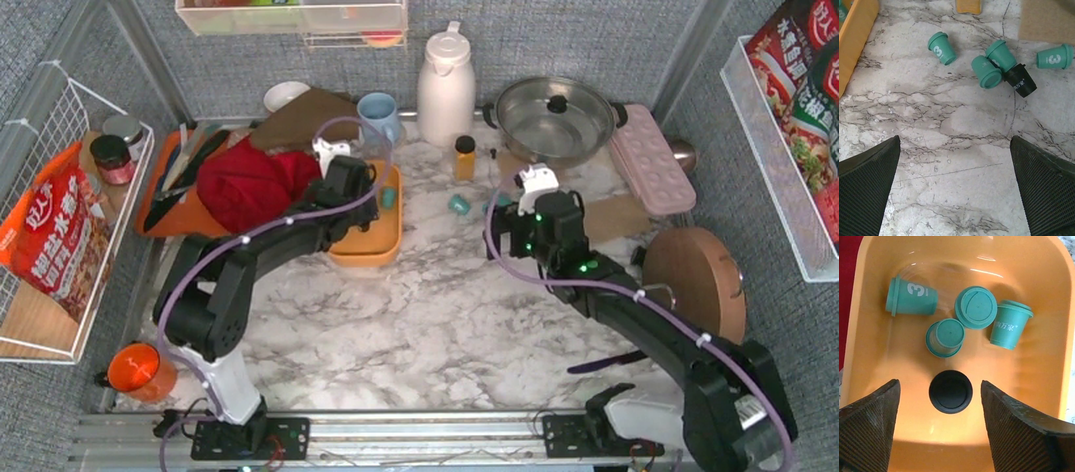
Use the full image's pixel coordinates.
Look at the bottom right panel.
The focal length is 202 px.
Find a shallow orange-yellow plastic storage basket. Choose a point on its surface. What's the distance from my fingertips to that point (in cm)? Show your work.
Where the fingertips would meet: pixel (933, 384), depth ≈ 15.0 cm
Shallow orange-yellow plastic storage basket: pixel (1024, 390), depth ≈ 19.4 cm
Ahead = object depth - fingertip depth = 19.4 - 15.0 = 4.4 cm
Right of the fingertips ≈ 8.6 cm
Down from the fingertips ≈ 1.2 cm
Distance = sqrt(ahead^2 + right^2 + down^2) = sqrt(4.4^2 + 8.6^2 + 1.2^2) = 9.7 cm
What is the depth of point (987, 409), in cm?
13.6
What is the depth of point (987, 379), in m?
0.208
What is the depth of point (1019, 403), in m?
0.097
